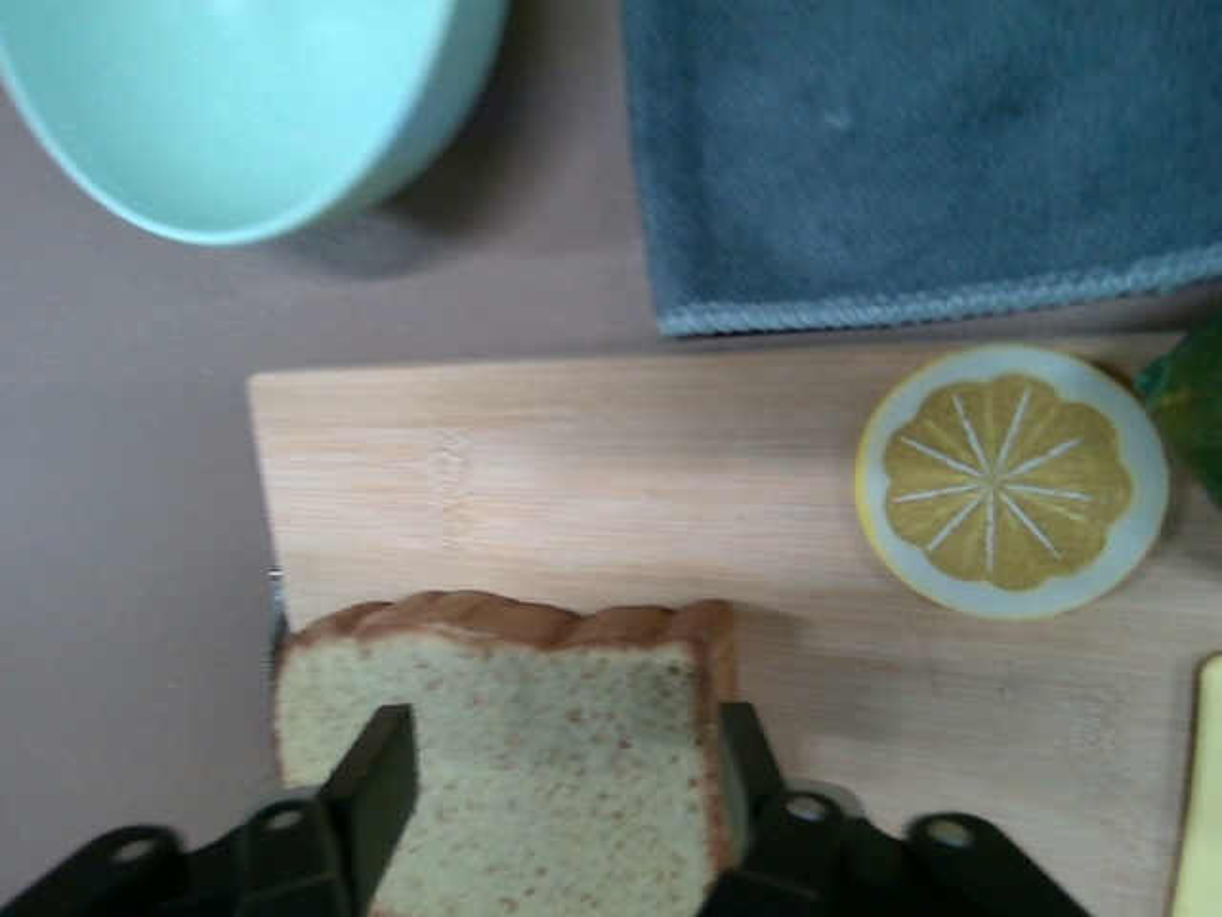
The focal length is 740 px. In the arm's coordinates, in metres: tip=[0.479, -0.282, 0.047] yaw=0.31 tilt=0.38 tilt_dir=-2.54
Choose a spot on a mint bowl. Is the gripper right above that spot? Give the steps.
Mint bowl: pixel (226, 123)
Going straight down, the gripper lands at: (601, 685)
Offset right in the picture ≈ -0.109 m
Offset up in the picture ≈ 0.141 m
Picture right, in the arm's axes = (cos(yaw), sin(yaw)) = (cos(0.31), sin(0.31)) = (0.952, 0.305)
Picture up, in the arm's axes = (-sin(yaw), cos(yaw)) = (-0.305, 0.952)
Move = offset right * picture right + offset up * picture up = -0.109 * (0.952, 0.305) + 0.141 * (-0.305, 0.952) = (-0.147, 0.101) m
New position = tip + move = (0.479, -0.282) + (-0.147, 0.101) = (0.332, -0.181) m
Distance to move = sqrt((-0.147)^2 + 0.101^2) = 0.178 m
Lined up (within 0.02 m)? 0.178 >= 0.02, so no
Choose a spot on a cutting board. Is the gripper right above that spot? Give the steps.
Cutting board: pixel (583, 486)
Going straight down, the gripper lands at: (601, 685)
Offset right in the picture ≈ -0.012 m
Offset up in the picture ≈ 0.046 m
Picture right, in the arm's axes = (cos(yaw), sin(yaw)) = (cos(0.31), sin(0.31)) = (0.952, 0.305)
Picture up, in the arm's axes = (-sin(yaw), cos(yaw)) = (-0.305, 0.952)
Move = offset right * picture right + offset up * picture up = -0.012 * (0.952, 0.305) + 0.046 * (-0.305, 0.952) = (-0.025, 0.040) m
New position = tip + move = (0.479, -0.282) + (-0.025, 0.040) = (0.454, -0.242) m
Distance to move = sqrt((-0.025)^2 + 0.040^2) = 0.047 m
Lined up (within 0.02 m)? 0.047 >= 0.02, so no
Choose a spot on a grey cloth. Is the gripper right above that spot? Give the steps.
Grey cloth: pixel (854, 163)
Going straight down, the gripper lands at: (601, 685)
Offset right in the picture ≈ 0.052 m
Offset up in the picture ≈ 0.122 m
Picture right, in the arm's axes = (cos(yaw), sin(yaw)) = (cos(0.31), sin(0.31)) = (0.952, 0.305)
Picture up, in the arm's axes = (-sin(yaw), cos(yaw)) = (-0.305, 0.952)
Move = offset right * picture right + offset up * picture up = 0.052 * (0.952, 0.305) + 0.122 * (-0.305, 0.952) = (0.012, 0.132) m
New position = tip + move = (0.479, -0.282) + (0.012, 0.132) = (0.491, -0.150) m
Distance to move = sqrt(0.012^2 + 0.132^2) = 0.133 m
Lined up (within 0.02 m)? 0.133 >= 0.02, so no
